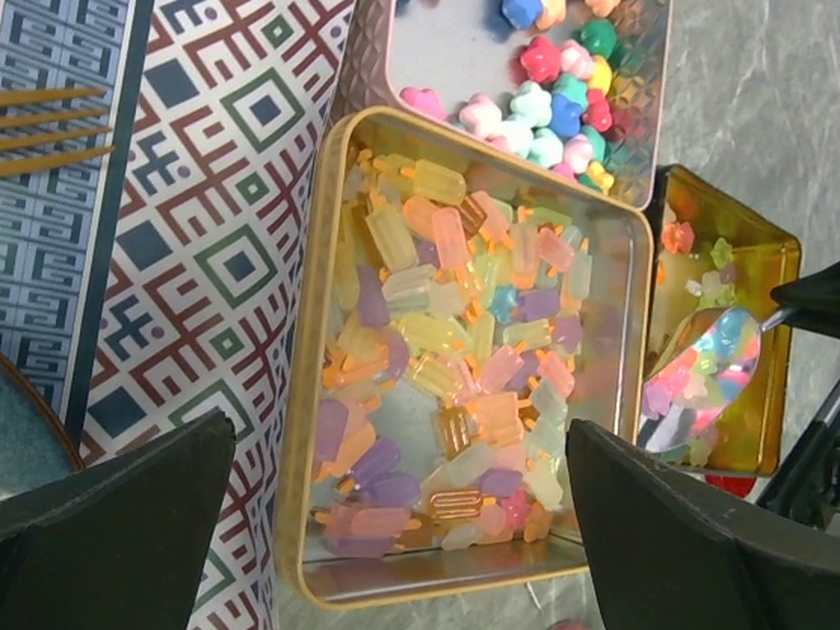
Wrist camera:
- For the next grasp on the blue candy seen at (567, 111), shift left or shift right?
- For the blue candy seen at (567, 111), it's right.
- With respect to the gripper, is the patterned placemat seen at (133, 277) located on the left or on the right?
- From what I can see, left.
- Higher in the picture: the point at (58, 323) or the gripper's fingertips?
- The point at (58, 323) is higher in the picture.
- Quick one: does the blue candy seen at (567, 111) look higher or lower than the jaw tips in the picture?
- In the picture, the blue candy seen at (567, 111) appears higher than the jaw tips.
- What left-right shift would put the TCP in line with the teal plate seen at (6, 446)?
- I'd say 12.1 cm left.
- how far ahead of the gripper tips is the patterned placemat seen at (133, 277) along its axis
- Roughly 7.7 cm.
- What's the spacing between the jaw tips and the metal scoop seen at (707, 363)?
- About 26.3 cm from the metal scoop seen at (707, 363).
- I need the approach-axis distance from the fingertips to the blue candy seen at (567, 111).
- Roughly 22.3 cm ahead of the tips.
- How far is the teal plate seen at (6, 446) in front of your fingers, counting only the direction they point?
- 1.0 cm or so.
